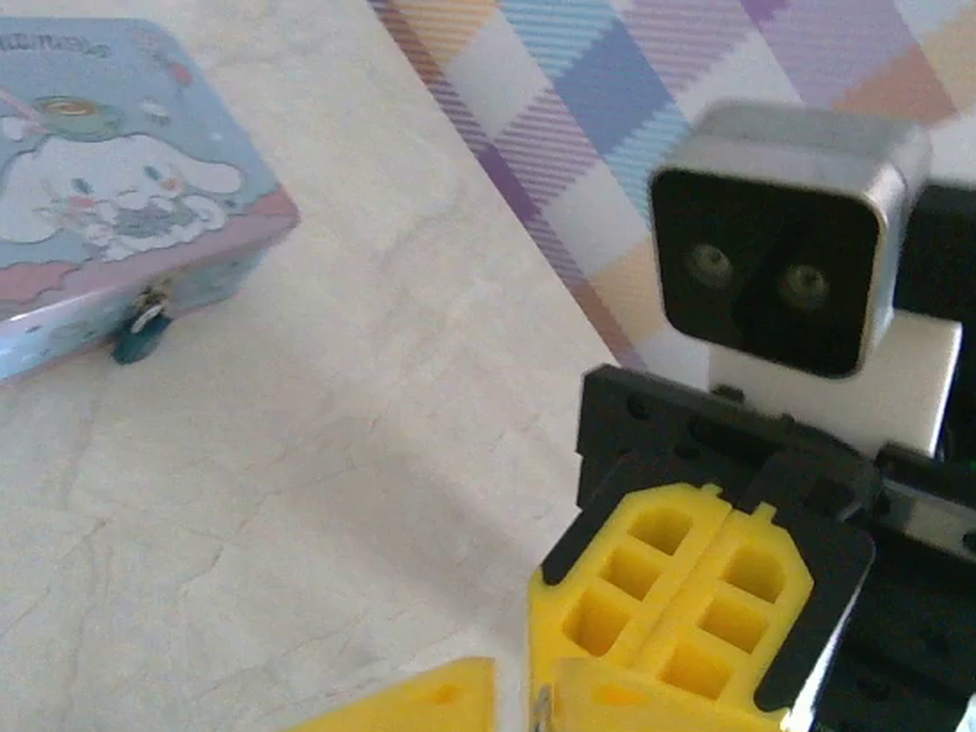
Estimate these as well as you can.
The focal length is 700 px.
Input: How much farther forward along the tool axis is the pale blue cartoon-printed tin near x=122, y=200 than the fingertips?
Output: Estimated 0.254 m.
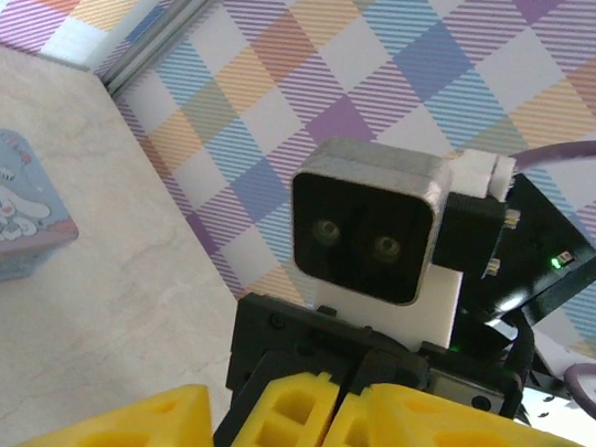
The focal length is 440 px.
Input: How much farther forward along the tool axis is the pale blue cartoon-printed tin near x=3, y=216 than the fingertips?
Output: Estimated 0.270 m.
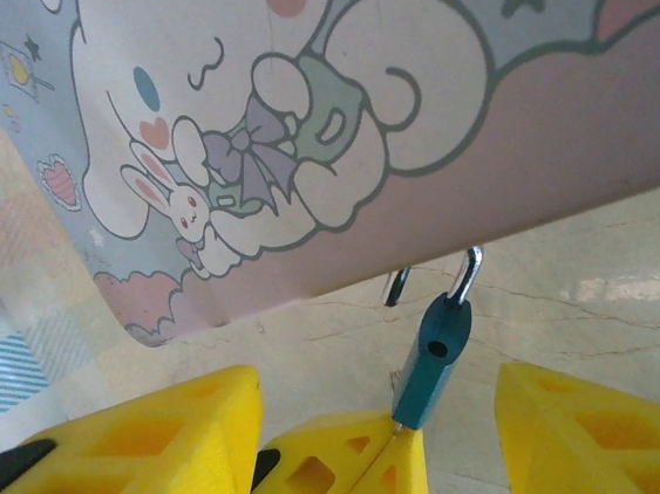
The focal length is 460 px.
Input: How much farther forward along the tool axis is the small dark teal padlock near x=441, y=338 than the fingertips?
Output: Estimated 0.010 m.
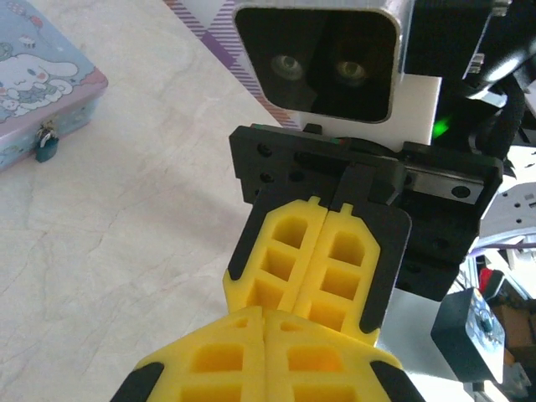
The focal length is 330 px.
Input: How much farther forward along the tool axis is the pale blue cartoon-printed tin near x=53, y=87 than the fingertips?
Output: Estimated 0.287 m.
